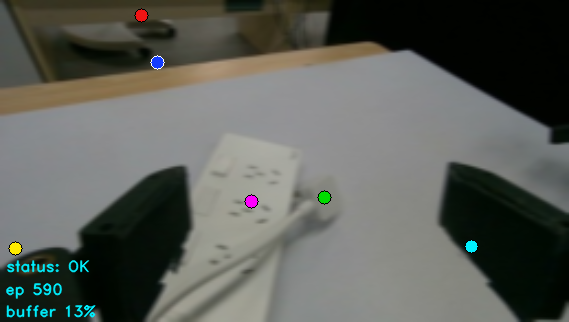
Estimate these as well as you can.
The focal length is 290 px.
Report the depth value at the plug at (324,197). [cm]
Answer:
Around 26.2 cm
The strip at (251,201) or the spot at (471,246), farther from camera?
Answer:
The strip at (251,201)
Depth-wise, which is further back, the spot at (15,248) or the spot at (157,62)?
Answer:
The spot at (157,62)
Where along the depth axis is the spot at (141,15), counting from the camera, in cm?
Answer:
Around 126.9 cm
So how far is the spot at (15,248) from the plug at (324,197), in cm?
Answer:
Around 24.4 cm
